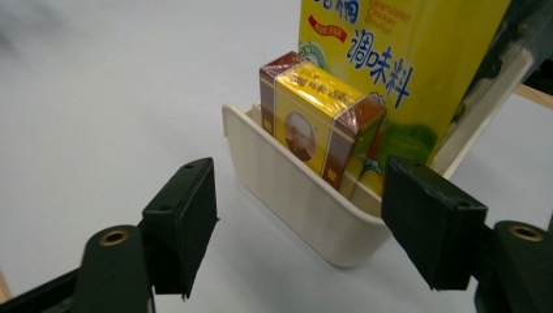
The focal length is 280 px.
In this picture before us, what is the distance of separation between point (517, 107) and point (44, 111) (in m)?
0.53

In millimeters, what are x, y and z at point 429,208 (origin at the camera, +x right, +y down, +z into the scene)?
(40, 13, 74)

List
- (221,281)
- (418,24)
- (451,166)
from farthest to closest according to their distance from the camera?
(221,281), (451,166), (418,24)

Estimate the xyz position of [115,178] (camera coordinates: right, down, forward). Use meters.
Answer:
(-0.137, 0.019, 0.241)

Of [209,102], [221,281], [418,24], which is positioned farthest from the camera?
[209,102]

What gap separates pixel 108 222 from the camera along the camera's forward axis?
0.21 meters

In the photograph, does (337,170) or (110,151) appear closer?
(337,170)

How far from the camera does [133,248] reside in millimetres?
60

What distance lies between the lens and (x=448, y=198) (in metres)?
0.07

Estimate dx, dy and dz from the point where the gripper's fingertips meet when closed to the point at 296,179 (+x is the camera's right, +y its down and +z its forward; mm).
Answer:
(3, 6, 45)

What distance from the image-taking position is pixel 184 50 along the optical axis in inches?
14.81

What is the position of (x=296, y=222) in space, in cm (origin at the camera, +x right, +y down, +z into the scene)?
(1.4, 4.6, 19.8)

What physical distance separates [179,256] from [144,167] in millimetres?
205

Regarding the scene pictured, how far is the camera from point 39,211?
0.711 feet

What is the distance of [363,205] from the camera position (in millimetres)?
173

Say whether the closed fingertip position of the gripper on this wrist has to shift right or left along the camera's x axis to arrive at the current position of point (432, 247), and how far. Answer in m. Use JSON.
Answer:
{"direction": "right", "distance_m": 0.031}

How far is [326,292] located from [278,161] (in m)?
0.10

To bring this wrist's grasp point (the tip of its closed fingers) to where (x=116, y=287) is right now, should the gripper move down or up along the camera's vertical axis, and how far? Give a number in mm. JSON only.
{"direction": "down", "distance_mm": 17}

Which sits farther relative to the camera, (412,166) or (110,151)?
(110,151)

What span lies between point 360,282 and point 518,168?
8.43 inches

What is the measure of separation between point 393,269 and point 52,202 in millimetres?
267

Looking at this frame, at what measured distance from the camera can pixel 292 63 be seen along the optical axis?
0.517 feet

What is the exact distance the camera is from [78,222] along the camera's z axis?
0.21m

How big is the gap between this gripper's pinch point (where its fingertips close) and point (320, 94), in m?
0.05

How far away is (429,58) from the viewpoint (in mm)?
107

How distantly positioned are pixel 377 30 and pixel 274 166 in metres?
0.09
